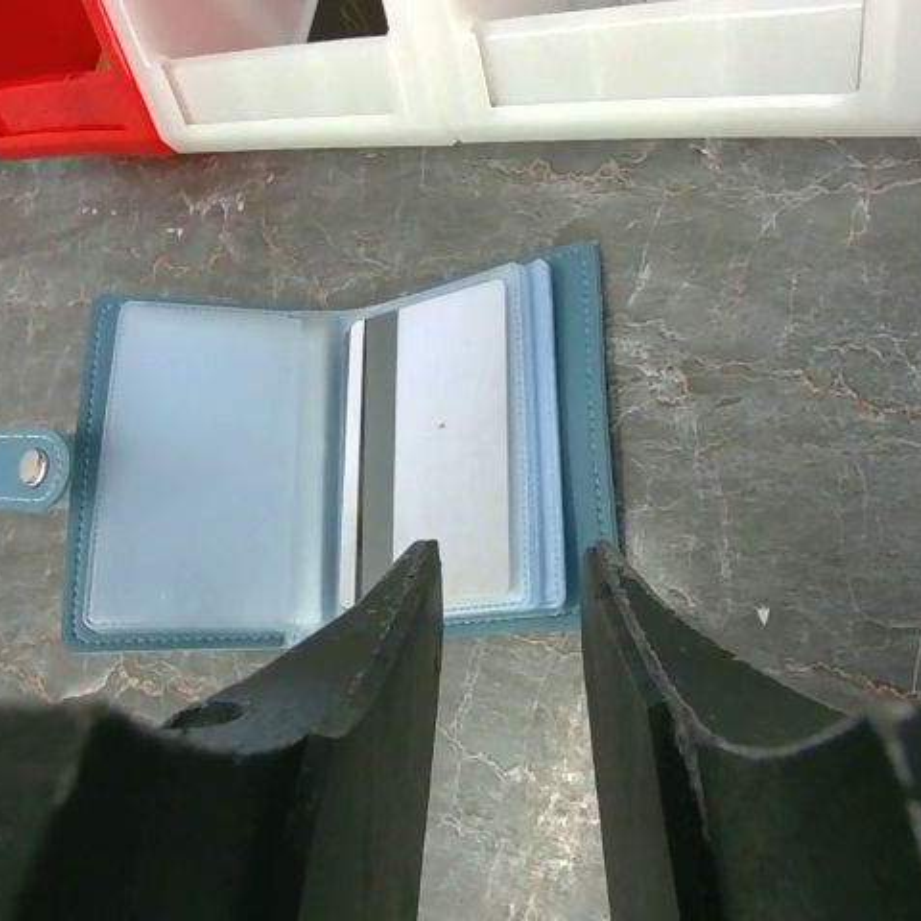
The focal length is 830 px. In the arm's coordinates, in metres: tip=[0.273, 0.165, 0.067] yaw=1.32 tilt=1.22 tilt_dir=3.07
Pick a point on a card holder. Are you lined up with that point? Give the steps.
Card holder: at (198, 465)
Where the gripper would land, going straight down: (624, 596)
Error right in the image ≈ -0.111 m
Error up in the image ≈ 0.040 m
Image right, in the arm's axes = (cos(yaw), sin(yaw)) = (cos(1.32), sin(1.32)) = (0.248, 0.969)
Image up, in the arm's axes = (-sin(yaw), cos(yaw)) = (-0.969, 0.248)
Move = error right × image right + error up × image up = -0.111 × (0.248, 0.969) + 0.040 × (-0.969, 0.248) = (-0.066, -0.098) m
Goal = tip + move = (0.273, 0.165) + (-0.066, -0.098) = (0.207, 0.067) m
Length of the move = √((-0.066)² + (-0.098)²) = 0.118 m
Lined up (within 0.02 m)? 0.118 ≥ 0.02, so no
